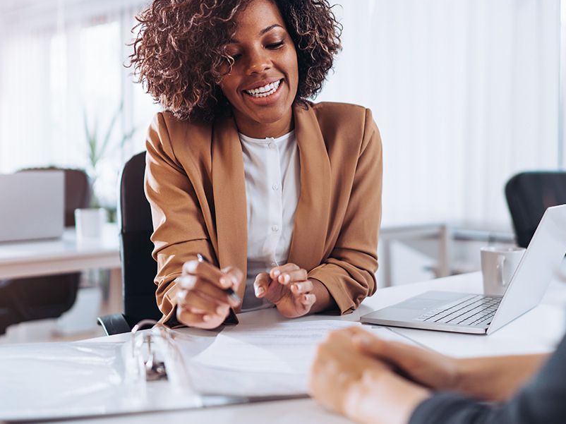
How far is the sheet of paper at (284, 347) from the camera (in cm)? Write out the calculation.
Opposite edges: (195, 359), (355, 323)
Real size ≈ 23.3 cm
Size in the image = √((355 − 195)² + (359 − 323)²) = 164 px
Focal length ≈ 680 px
Distance = focal length × real size / size in the image = 680 × 23.3 / 164 = 96.6 cm
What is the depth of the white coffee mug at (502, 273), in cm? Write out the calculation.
Opposite edges: (501, 245), (501, 296)
Real size ≈ 10.5 cm
Size in the image = 296 − 245 = 51 px
Distance = focal length × real size / size in the image = 680 × 10.5 / 51 = 140.0 cm
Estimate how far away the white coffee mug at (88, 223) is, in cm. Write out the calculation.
Opposite edges: (74, 221), (106, 221)
Real size ≈ 12.7 cm
Size in the image = 106 − 74 = 32 px
Distance = focal length × real size / size in the image = 680 × 12.7 / 32 = 269.9 cm
